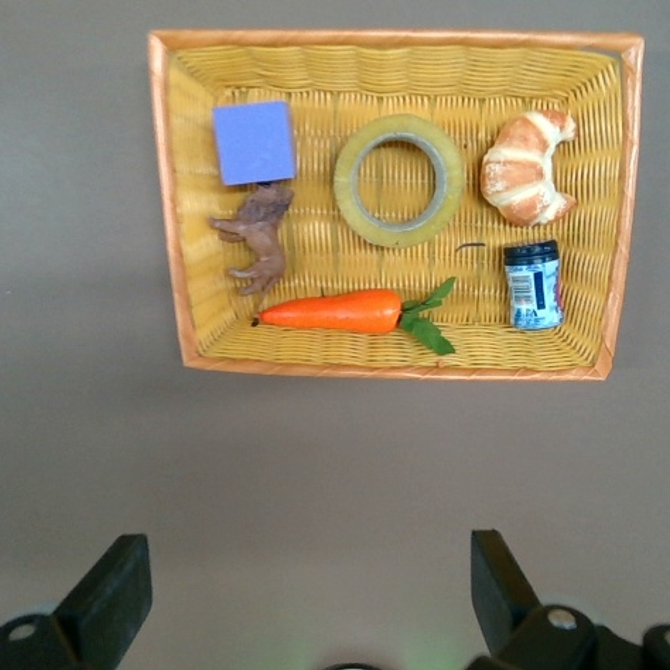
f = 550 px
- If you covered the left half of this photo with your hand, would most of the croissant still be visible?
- yes
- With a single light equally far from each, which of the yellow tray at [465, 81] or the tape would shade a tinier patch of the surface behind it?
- the tape
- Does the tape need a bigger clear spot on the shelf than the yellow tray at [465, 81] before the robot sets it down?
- no
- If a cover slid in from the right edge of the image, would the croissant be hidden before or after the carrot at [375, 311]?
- before
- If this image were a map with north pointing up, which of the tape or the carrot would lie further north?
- the tape
